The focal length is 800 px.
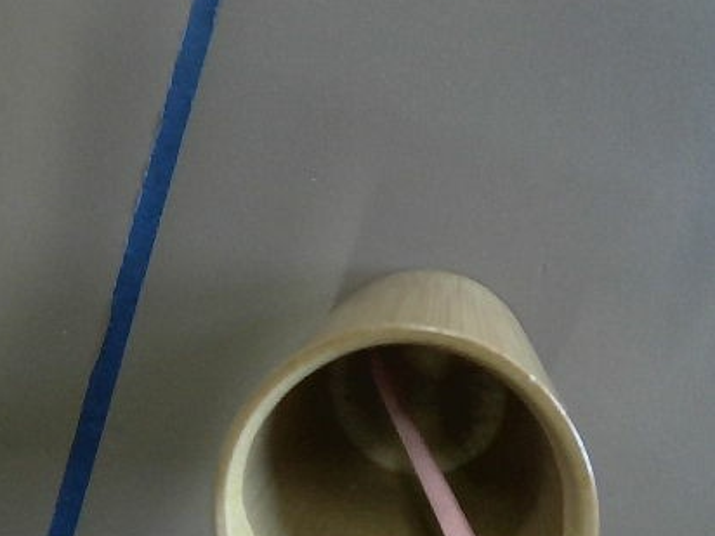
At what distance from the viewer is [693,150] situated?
0.281 metres

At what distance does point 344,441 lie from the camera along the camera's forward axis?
0.933 feet

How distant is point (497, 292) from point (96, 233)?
0.151 m

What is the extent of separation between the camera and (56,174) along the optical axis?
0.305 meters

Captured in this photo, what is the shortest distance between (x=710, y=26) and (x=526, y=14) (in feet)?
0.212

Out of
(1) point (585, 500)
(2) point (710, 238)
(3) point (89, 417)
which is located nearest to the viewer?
(1) point (585, 500)

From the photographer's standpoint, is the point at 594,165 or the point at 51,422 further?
the point at 51,422

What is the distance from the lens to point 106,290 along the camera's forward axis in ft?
1.008

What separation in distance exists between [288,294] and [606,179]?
123 millimetres

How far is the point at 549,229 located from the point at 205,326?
13.3 cm

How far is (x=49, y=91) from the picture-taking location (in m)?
0.302

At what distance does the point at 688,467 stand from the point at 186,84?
0.764 feet

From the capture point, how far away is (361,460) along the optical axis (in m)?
0.280

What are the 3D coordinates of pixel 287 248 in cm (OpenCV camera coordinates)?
(-2.6, -0.7, 29.9)

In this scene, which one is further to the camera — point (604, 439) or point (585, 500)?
point (604, 439)

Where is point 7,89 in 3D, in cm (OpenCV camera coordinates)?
(-12.9, -6.6, 30.4)

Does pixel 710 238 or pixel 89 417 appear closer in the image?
pixel 710 238

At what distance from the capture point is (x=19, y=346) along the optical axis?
0.312m

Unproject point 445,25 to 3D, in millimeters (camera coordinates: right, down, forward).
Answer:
(31, -87, 286)

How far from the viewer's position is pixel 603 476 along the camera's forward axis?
29.5 cm

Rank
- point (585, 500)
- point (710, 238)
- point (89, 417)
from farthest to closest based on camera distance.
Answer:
point (89, 417)
point (710, 238)
point (585, 500)

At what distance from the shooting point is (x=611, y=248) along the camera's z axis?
287 mm

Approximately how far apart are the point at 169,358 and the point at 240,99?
0.329 ft
